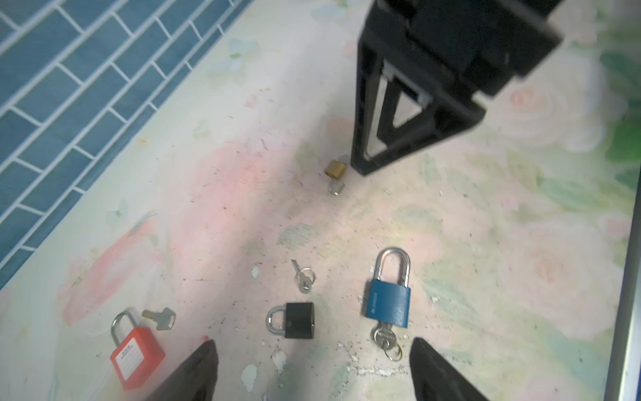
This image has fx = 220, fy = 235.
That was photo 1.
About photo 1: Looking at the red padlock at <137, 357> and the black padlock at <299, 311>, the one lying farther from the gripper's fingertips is the red padlock.
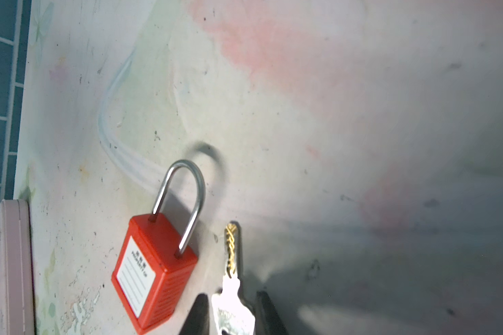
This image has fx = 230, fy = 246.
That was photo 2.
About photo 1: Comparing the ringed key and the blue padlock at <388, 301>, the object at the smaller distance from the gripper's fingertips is the blue padlock.
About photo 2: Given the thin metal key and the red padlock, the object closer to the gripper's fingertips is the thin metal key.
